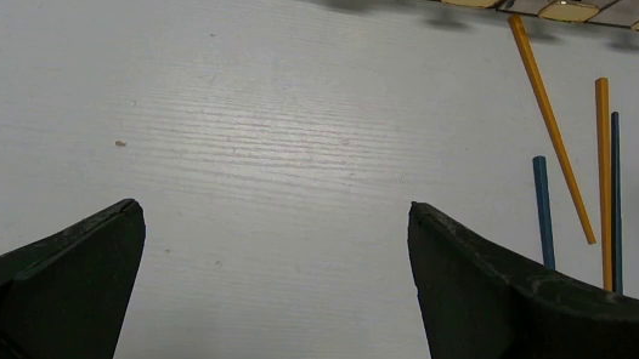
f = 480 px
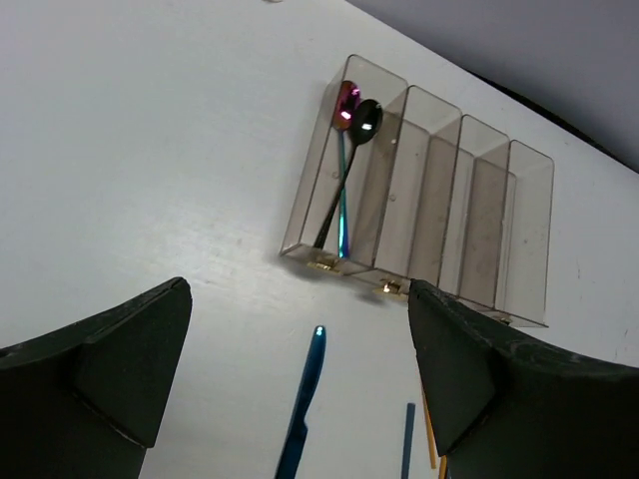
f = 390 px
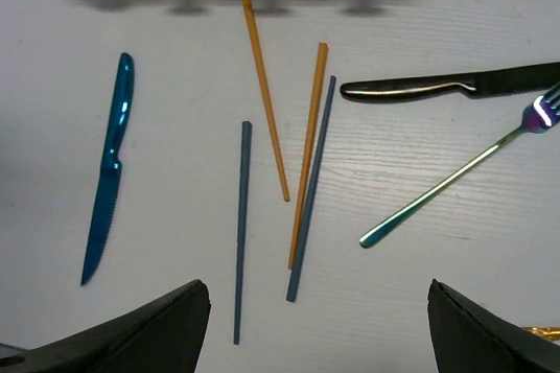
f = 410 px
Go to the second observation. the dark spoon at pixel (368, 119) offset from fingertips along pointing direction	32.2 cm
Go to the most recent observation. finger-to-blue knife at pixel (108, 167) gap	31.3 cm
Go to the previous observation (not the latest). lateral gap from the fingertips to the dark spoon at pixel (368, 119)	7.0 cm to the right
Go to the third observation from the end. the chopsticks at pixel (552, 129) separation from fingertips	30.4 cm
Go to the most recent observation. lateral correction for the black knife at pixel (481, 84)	Right
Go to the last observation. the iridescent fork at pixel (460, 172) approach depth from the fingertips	16.0 cm
